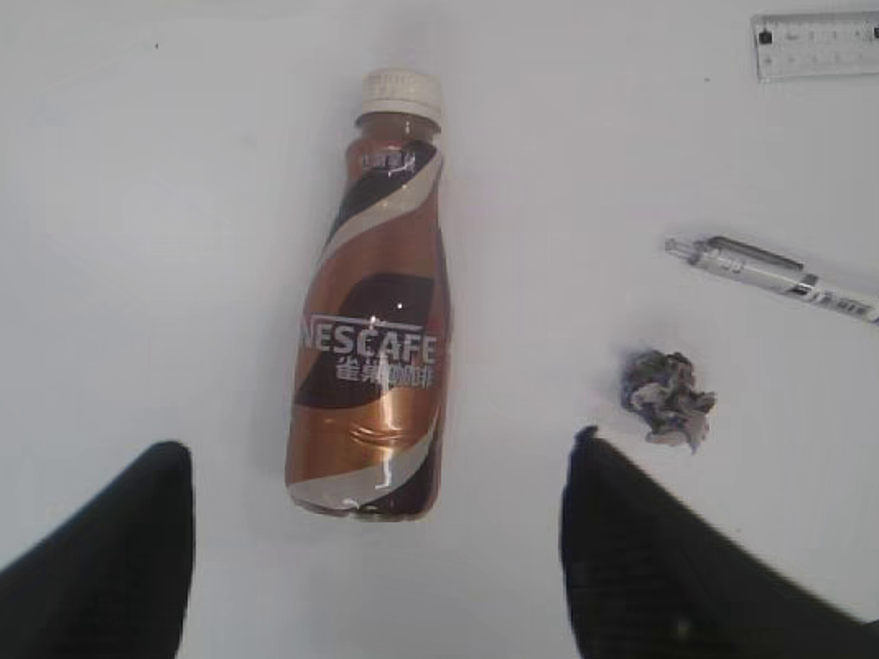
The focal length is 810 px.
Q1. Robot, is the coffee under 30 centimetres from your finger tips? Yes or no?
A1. yes

